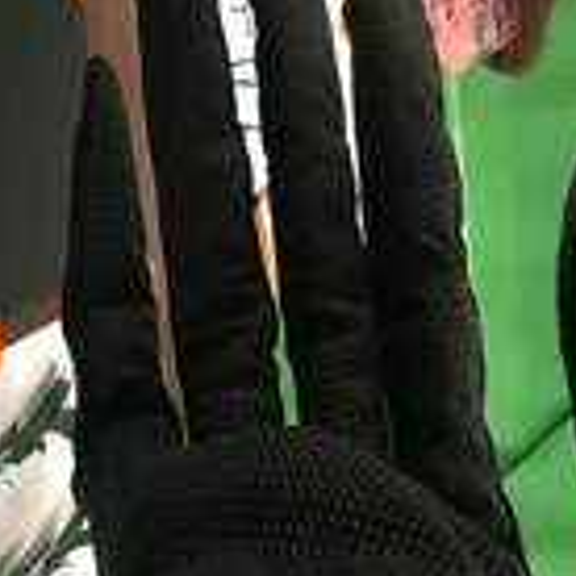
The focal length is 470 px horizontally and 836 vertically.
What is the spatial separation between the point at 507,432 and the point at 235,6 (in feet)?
3.190

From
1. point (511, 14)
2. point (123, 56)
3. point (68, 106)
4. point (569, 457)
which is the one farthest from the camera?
point (569, 457)

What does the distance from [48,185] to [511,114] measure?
1267 millimetres

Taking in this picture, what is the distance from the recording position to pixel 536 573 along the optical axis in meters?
1.273

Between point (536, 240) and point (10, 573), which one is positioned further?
point (536, 240)

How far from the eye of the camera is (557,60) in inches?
49.29

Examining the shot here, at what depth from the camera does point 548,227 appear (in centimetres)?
126.3

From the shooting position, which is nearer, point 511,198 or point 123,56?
point 123,56

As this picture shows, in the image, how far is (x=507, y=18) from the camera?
0.823 meters

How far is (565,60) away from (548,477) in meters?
0.637

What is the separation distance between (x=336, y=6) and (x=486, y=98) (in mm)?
631

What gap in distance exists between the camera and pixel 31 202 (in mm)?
248

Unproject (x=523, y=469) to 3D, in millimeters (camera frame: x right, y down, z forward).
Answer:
(638, 275, 1276)

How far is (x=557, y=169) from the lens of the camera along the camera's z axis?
1258 mm

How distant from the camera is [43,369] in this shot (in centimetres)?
24.7

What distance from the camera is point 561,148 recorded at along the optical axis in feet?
4.120

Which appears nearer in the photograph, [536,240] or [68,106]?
[68,106]

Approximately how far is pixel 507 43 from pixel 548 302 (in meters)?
0.589

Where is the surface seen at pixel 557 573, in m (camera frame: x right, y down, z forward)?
(0.721, 0.430, 1.266)

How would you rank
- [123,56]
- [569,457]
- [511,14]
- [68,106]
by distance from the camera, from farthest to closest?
[569,457], [511,14], [123,56], [68,106]

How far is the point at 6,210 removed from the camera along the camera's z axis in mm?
229

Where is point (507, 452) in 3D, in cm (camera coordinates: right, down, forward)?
(59.5, 25.1, 128.0)

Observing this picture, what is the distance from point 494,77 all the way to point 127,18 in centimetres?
113.0
